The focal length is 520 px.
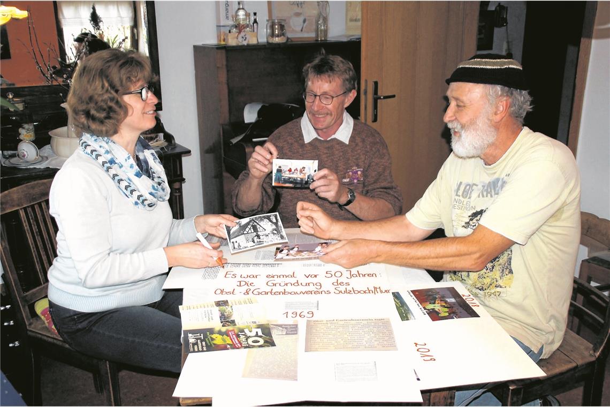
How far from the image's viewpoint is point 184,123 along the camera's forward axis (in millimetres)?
3684

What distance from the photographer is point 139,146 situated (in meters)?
2.11

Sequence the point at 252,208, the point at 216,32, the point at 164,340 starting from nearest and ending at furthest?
the point at 164,340, the point at 252,208, the point at 216,32

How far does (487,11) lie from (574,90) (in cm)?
212

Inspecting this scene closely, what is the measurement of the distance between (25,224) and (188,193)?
1.82 m

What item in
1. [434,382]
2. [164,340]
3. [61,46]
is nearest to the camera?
[434,382]

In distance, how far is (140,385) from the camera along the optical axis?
103 inches

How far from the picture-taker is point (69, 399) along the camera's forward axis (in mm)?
2508

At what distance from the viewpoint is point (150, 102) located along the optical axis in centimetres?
198

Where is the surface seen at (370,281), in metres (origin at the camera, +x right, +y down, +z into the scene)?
(0.21, 0.25, 1.67)

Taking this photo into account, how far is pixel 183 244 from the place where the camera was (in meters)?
1.80

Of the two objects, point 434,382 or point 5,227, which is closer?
point 434,382

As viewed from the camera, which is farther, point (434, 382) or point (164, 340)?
point (164, 340)

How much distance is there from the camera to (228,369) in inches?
48.4

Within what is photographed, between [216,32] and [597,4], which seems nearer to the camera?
[597,4]

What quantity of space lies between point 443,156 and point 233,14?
1960mm

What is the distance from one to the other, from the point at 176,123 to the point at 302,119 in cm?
143

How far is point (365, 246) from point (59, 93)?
2249 mm

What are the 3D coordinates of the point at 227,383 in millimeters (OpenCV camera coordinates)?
(-175, 407, 1180)

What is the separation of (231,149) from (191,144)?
0.56 metres

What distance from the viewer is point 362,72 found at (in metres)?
3.39

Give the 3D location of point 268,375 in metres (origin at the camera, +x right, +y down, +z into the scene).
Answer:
(-0.08, 0.40, 1.21)

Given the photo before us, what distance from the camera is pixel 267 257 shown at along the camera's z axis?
1863mm
